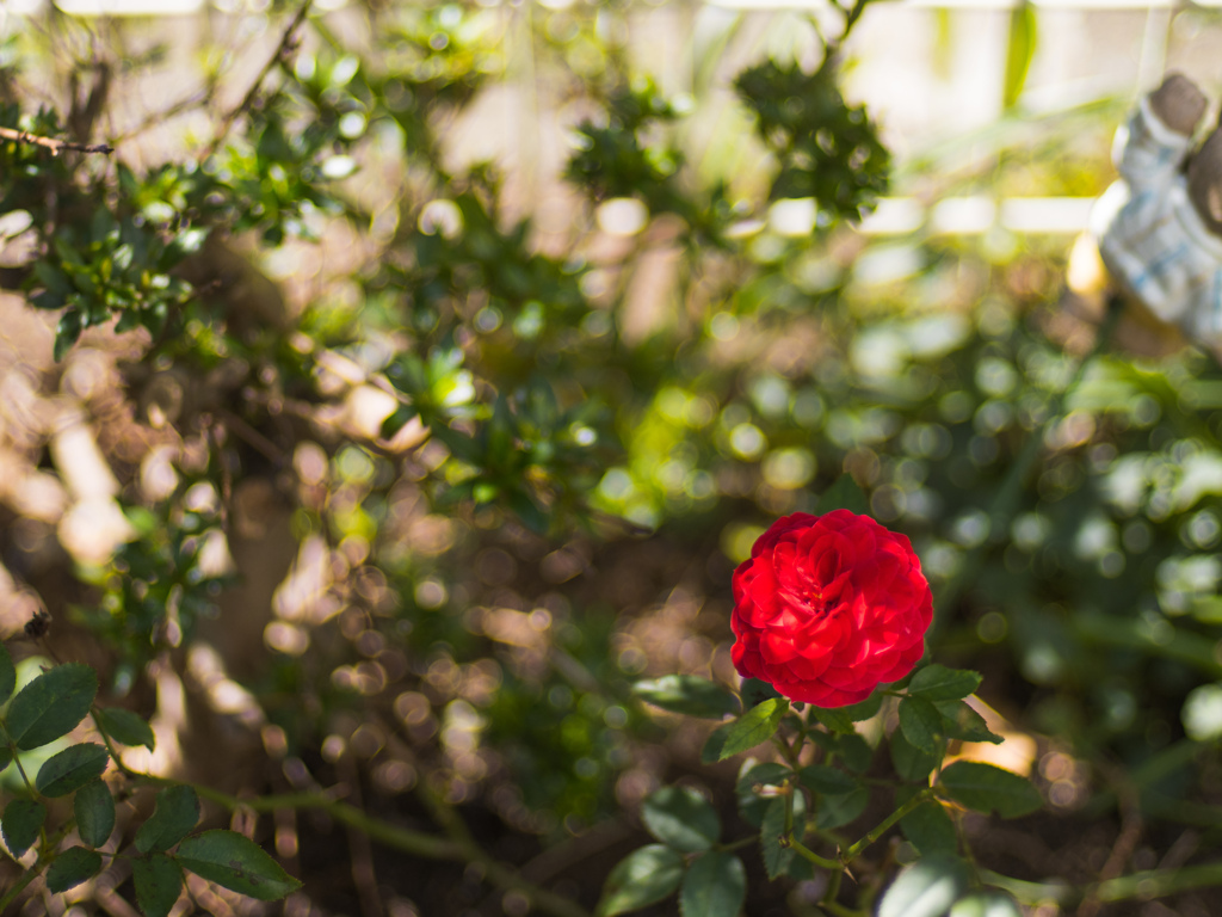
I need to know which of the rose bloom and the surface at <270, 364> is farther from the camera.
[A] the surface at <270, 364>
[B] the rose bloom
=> A
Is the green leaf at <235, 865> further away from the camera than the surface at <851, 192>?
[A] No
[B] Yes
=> A
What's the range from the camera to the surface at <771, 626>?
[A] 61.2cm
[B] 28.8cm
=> B
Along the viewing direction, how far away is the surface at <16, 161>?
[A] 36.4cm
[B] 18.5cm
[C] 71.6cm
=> A
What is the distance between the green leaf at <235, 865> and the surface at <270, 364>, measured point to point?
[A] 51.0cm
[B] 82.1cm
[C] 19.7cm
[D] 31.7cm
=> C
